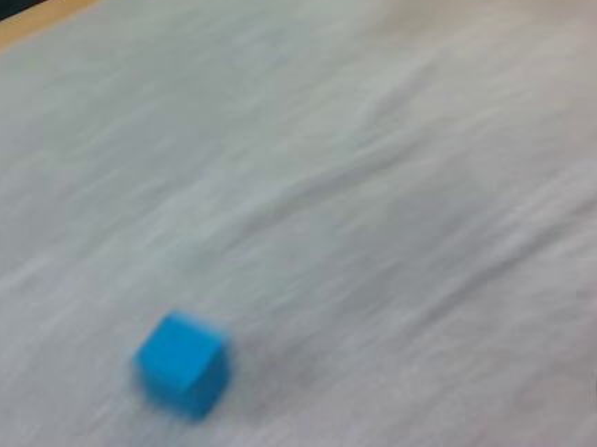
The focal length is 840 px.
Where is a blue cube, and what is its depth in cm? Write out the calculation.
Pixel: (183, 363)
Endpoints: (143, 342), (223, 388)
Span in the image = √((223 − 143)² + (388 − 342)²) = 92 px
Physical span ≈ 5.1 cm
Depth = focal length × physical span / span in the image = 840 × 5.1 / 92 = 46.6 cm
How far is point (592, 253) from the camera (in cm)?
49.6
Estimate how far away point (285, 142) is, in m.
0.604
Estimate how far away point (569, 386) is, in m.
0.432
